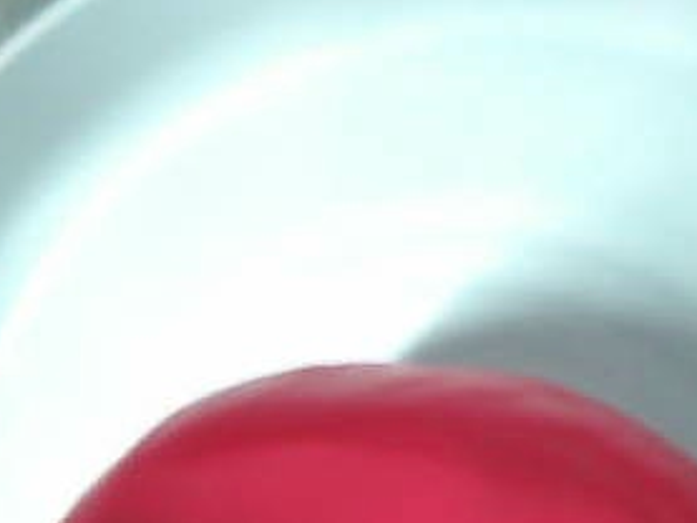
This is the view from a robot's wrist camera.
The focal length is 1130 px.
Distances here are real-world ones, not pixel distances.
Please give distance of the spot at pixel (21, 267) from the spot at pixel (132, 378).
2.2 centimetres
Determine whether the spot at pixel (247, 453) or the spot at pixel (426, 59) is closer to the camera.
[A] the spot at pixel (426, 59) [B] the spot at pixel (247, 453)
B
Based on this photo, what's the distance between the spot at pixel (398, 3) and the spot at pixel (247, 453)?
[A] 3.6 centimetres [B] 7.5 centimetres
B
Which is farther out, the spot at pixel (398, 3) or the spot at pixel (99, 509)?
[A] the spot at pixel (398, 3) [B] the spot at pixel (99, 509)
A
